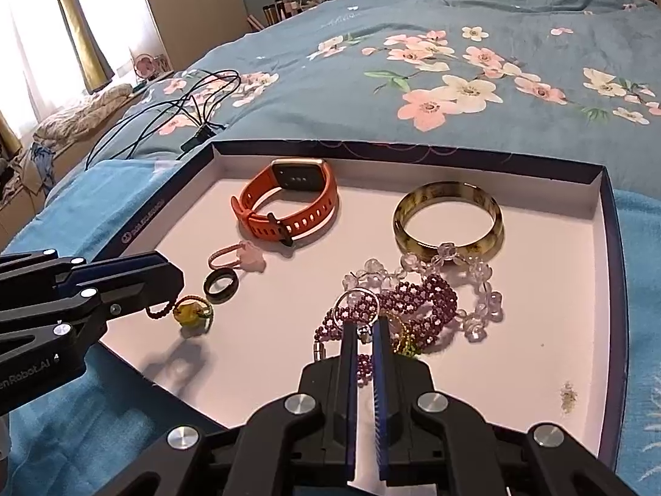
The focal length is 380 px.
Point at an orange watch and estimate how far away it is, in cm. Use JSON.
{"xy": [286, 173], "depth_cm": 25.3}
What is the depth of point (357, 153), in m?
0.24
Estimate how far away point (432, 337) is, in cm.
15.7
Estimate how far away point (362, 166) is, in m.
0.25
